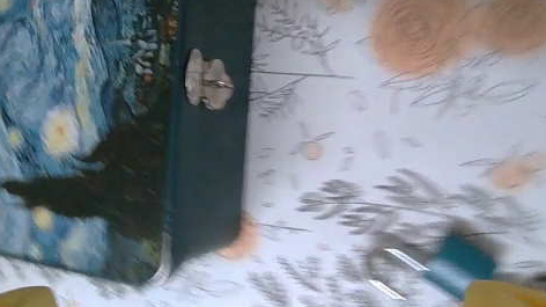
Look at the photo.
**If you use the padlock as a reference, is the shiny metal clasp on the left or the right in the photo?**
left

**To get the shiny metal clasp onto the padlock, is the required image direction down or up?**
down

